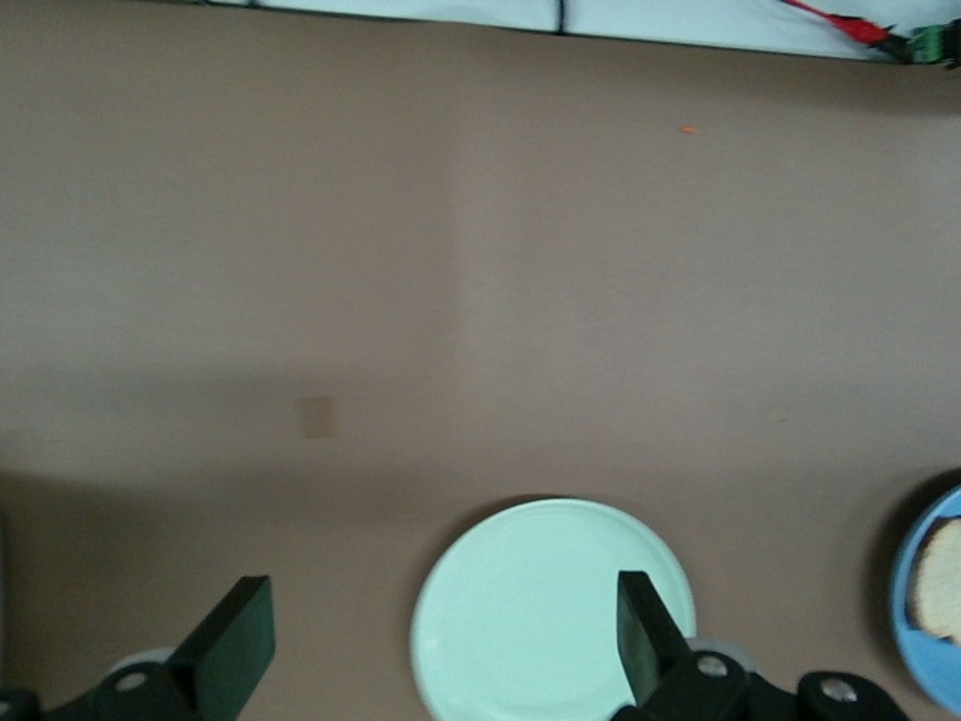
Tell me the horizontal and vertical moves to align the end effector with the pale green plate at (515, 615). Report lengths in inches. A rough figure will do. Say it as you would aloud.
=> one inch right, six inches down
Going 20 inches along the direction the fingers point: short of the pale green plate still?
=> nope
